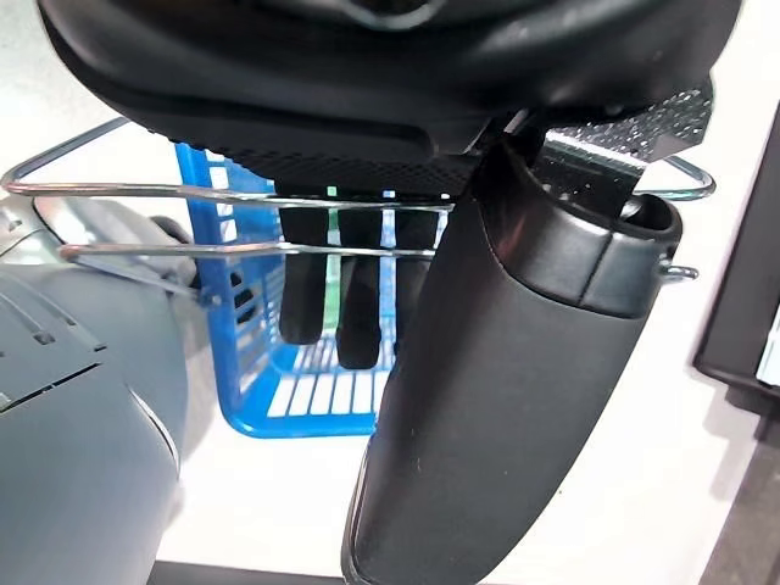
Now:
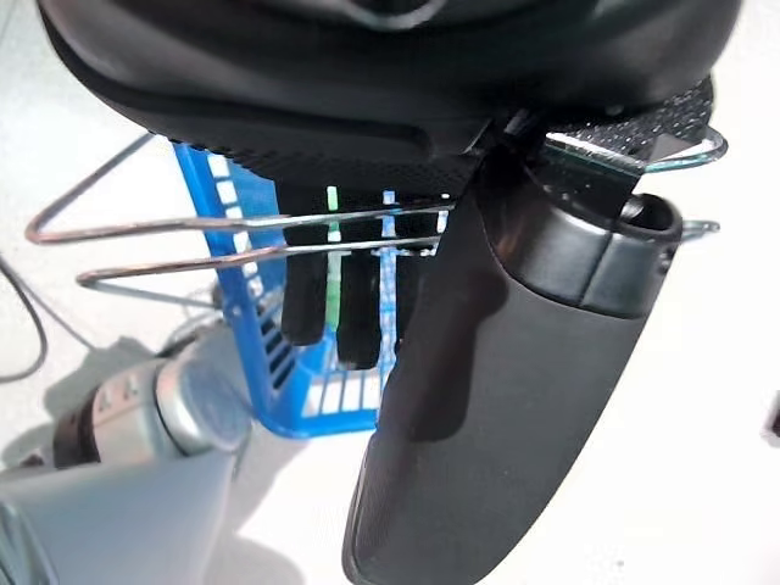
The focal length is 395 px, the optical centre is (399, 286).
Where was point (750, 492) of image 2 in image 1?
[662, 406]
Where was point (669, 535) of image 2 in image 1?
[593, 447]
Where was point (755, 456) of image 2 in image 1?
[667, 373]
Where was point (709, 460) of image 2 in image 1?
[628, 377]
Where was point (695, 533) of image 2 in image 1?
[615, 443]
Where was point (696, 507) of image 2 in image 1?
[616, 420]
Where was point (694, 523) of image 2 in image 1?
[614, 435]
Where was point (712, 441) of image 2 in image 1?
[630, 361]
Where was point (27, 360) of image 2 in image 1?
out of view
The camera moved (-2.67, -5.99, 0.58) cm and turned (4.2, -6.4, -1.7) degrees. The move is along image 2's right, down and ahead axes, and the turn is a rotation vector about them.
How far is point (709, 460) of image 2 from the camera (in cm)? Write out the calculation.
Match in image 1: (628, 377)
Lens distortion: small
Corrected for the turn = (628, 377) rotated by (-4.2, 6.4, 1.7) degrees = (694, 425)
Disparity in y = 425 − 460 = -35 px
Pixels from centre = 425 − 286 = 139 px
Depth = (focal length × move down − pixels from centre × move ahead) ÷ disparity = (395 × (-5.99) − 139 × 0.58) ÷ (-35) = (-2366.05 − 80.62) ÷ (-35) = -2446.67 ÷ (-35) = 69.9 cm
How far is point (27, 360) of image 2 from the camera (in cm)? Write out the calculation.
Match in image 1: out of view, so can't triangulate
Depth ≈ 49.1 cm
